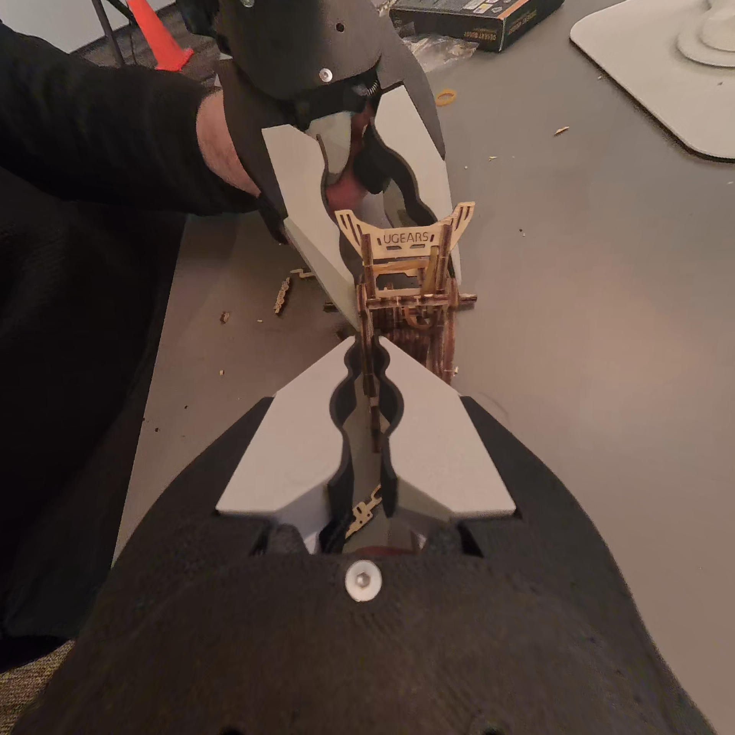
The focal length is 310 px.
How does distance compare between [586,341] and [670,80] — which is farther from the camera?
[670,80]

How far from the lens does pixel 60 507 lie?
0.210 meters

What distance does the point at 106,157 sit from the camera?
224 millimetres

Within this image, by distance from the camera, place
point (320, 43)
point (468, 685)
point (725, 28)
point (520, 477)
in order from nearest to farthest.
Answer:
1. point (468, 685)
2. point (520, 477)
3. point (320, 43)
4. point (725, 28)

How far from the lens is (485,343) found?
176 mm

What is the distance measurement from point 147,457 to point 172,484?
0.167 m

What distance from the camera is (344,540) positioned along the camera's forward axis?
0.147 m

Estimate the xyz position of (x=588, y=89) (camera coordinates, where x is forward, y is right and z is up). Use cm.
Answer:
(24.5, 17.6, 22.1)

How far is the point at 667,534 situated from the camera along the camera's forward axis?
0.401 feet

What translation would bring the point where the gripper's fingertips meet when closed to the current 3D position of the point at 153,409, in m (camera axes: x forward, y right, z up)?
(0.063, -0.150, -0.044)

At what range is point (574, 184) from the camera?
0.209m

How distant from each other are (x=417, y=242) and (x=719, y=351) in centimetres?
15.2

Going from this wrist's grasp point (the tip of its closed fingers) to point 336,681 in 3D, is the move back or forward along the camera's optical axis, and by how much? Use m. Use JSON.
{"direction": "back", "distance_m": 0.113}

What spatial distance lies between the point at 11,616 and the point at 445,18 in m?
0.627

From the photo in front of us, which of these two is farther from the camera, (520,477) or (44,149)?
(44,149)

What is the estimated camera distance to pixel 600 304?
169 mm

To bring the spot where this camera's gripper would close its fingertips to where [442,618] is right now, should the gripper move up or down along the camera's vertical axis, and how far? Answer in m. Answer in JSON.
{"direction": "down", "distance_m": 0.052}

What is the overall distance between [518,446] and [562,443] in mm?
86

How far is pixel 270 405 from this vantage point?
0.297 feet

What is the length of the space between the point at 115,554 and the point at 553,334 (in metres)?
0.274

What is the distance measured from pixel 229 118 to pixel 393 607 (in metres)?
0.188

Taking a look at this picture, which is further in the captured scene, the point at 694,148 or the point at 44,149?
the point at 44,149

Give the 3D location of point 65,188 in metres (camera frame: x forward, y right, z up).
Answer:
(0.247, -0.242, 0.144)

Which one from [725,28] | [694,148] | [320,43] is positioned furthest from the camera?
[725,28]

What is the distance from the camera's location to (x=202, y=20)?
1.512m

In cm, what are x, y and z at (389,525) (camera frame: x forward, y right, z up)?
(14.8, 1.1, -7.6)

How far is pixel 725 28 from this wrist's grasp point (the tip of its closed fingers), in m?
0.350
